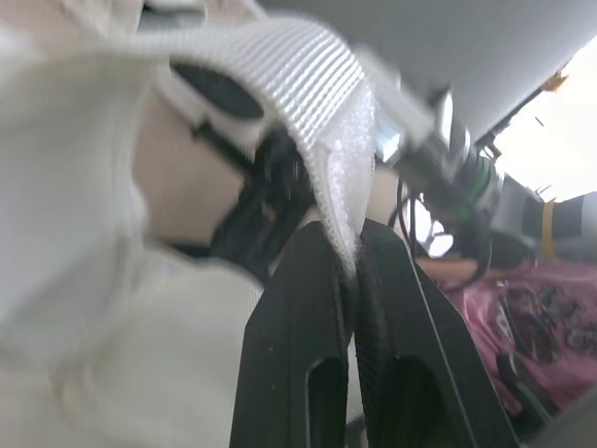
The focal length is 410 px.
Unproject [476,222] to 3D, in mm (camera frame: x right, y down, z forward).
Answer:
(145, -1, 327)

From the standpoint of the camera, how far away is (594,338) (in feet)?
2.819

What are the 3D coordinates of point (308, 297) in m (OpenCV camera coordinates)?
(0.002, 0.012, 0.065)

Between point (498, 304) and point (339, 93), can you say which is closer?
point (339, 93)

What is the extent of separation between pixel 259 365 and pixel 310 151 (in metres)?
0.035

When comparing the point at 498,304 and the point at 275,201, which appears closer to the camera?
the point at 275,201

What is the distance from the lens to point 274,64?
6.9 centimetres

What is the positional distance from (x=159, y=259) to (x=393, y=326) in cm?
14.0

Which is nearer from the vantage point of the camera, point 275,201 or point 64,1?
point 275,201

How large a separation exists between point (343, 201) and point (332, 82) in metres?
0.022

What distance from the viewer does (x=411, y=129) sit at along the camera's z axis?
0.602 feet

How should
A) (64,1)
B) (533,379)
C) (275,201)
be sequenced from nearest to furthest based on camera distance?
(275,201) → (64,1) → (533,379)

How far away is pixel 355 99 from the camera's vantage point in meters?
0.077

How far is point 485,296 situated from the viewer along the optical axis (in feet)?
3.181

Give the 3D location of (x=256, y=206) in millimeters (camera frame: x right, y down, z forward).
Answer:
(-22, -9, 215)

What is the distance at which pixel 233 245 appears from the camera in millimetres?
203

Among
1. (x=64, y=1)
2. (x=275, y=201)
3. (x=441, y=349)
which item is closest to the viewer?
(x=441, y=349)

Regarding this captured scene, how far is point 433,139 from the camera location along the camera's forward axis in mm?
231

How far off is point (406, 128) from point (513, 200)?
0.195 m

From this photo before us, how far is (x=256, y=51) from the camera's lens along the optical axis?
0.069 metres

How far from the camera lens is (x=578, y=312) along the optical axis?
88.9 cm

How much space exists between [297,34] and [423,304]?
5.2 centimetres

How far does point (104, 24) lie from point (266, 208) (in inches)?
9.21
